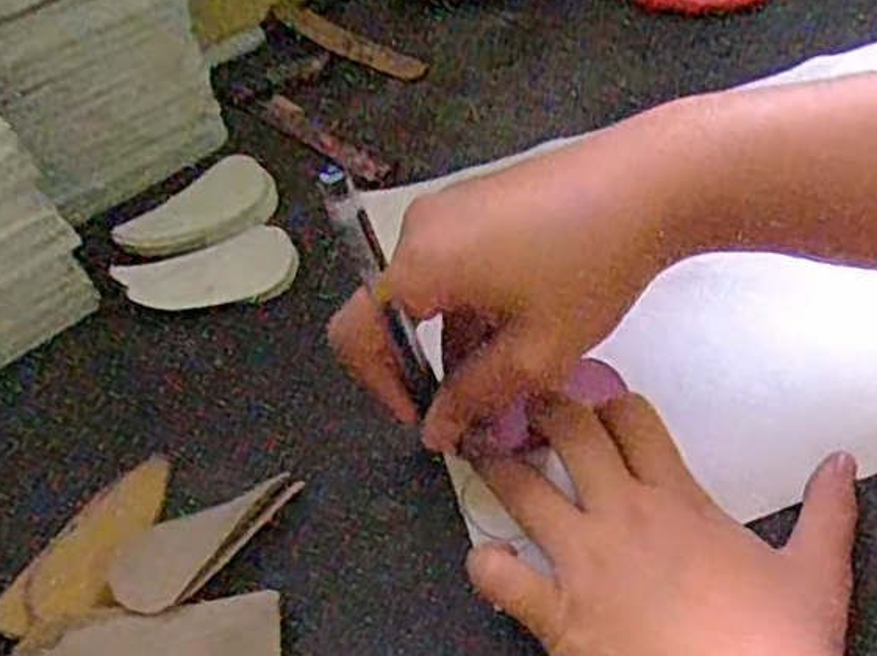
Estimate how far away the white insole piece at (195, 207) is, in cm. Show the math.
Edges: (122, 249), (271, 175)
True size ≈ 7.5 cm
Size in the image = sqrt((271 - 122)^2 + (249 - 175)^2) = 166 px
Focal length ≈ 940 px
Depth = focal length * true size / size in the image = 940 * 7.5 / 166 = 42.5 cm
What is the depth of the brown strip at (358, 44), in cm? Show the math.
Edges: (271, 9), (422, 78)
True size ≈ 8.6 cm
Size in the image = sqrt((422 - 271)^2 + (78 - 9)^2) = 166 px
Depth = focal length * true size / size in the image = 940 * 8.6 / 166 = 48.7 cm
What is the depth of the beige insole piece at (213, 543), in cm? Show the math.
Edges: (127, 611), (287, 473)
True size ≈ 7.5 cm
Size in the image = sqrt((287 - 127)^2 + (611 - 473)^2) = 211 px
Depth = focal length * true size / size in the image = 940 * 7.5 / 211 = 33.4 cm
